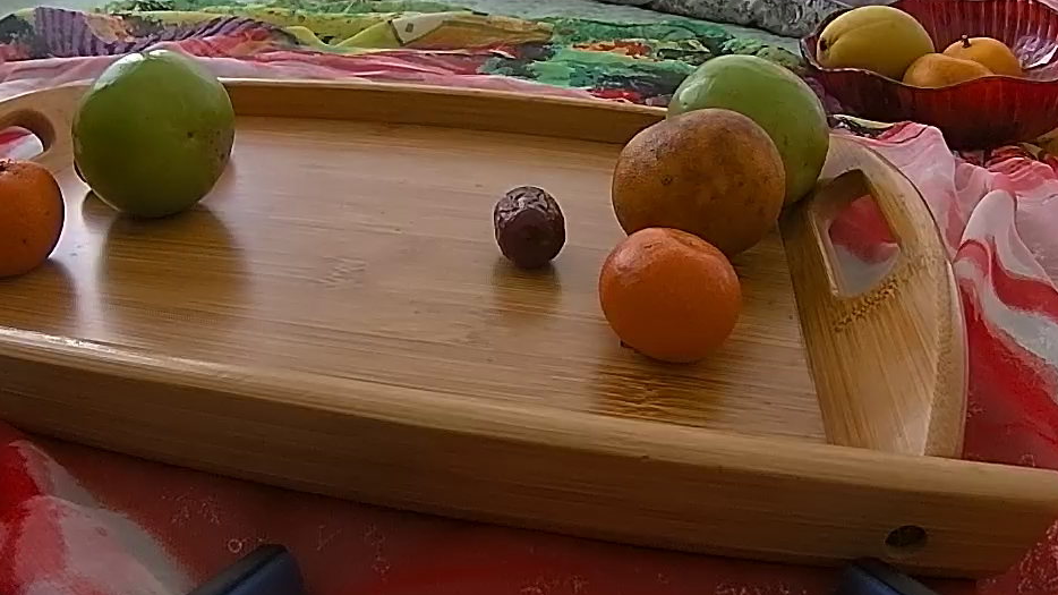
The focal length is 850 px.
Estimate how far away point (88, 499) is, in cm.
15.5
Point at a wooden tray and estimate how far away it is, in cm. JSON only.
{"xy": [400, 434], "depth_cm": 15.1}
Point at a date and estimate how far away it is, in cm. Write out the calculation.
Position in the image: (530, 227)
Edge pixels: (493, 228), (565, 228)
Span in the image = 565 − 493 = 72 px
Actual span ≈ 2.1 cm
Depth = focal length × actual span ÷ span in the image = 850 × 2.1 ÷ 72 = 24.8 cm
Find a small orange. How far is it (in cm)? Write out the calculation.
Position in the image: (672, 295)
Edge pixels: (601, 273), (737, 318)
Span in the image = √((737 − 601)² + (318 − 273)²) = 143 px
Actual span ≈ 3.4 cm
Depth = focal length × actual span ÷ span in the image = 850 × 3.4 ÷ 143 = 20.2 cm
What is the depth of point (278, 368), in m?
0.20
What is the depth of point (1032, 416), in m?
0.20
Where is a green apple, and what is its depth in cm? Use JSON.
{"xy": [153, 130], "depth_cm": 24.0}
